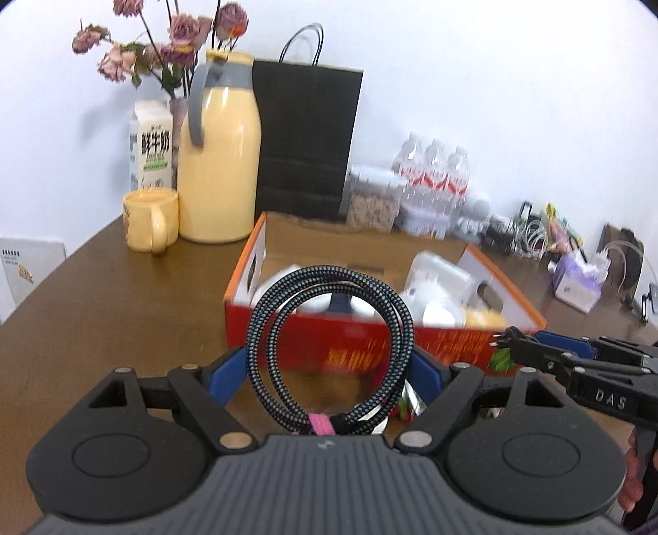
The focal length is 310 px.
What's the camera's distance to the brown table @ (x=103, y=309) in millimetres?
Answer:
286
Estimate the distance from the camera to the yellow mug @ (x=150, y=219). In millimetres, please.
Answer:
377
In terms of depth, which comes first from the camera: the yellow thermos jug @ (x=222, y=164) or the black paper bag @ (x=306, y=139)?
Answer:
yellow thermos jug
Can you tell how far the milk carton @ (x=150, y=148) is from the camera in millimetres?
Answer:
458
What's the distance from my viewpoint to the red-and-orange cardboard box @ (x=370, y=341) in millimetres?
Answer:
248
